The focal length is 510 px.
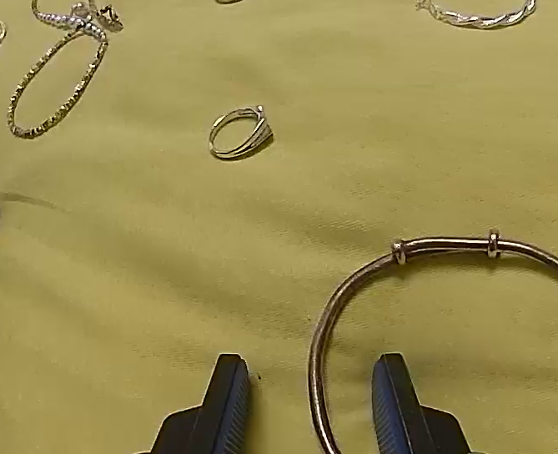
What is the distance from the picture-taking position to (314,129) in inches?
5.63

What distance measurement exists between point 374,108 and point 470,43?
39mm

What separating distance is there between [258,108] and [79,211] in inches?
2.60

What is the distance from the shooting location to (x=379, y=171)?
0.424 feet

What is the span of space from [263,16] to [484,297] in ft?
0.421

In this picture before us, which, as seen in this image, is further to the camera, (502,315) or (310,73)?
(310,73)

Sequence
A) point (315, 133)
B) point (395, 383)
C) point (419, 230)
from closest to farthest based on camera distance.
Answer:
point (395, 383) → point (419, 230) → point (315, 133)

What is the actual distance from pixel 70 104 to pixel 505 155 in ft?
0.527

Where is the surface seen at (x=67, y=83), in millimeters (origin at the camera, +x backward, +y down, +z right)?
(-200, -61, -90)

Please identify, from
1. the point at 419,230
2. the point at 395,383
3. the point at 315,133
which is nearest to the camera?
the point at 395,383

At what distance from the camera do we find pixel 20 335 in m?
0.141

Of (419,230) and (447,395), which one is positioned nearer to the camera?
(447,395)

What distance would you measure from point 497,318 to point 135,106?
5.41 inches

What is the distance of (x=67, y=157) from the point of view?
17.4 centimetres

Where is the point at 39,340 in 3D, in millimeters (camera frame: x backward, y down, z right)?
(-137, 33, -71)

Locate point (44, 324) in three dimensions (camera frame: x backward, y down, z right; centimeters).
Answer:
(-14.0, 2.8, -7.0)

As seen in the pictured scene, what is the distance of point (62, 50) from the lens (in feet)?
0.712

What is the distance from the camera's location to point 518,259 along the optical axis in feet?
0.350

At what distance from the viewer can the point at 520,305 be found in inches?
4.00

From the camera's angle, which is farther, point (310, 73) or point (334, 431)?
point (310, 73)

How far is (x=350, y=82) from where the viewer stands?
5.81 inches

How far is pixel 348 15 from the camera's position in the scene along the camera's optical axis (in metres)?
0.164
